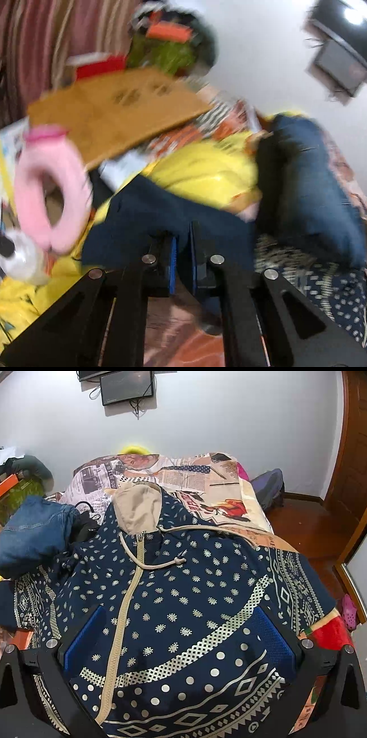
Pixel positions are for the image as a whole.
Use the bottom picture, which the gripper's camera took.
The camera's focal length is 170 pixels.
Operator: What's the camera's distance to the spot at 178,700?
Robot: Somewhere near 11.3 cm.
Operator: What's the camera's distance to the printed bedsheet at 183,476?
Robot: Somewhere near 61.9 cm.
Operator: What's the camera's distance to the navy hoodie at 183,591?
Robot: Somewhere near 21.1 cm.
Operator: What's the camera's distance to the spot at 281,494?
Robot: Somewhere near 129.4 cm.
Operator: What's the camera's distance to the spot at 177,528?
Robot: Somewhere near 29.1 cm.
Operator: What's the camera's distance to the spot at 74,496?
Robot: Somewhere near 50.7 cm.
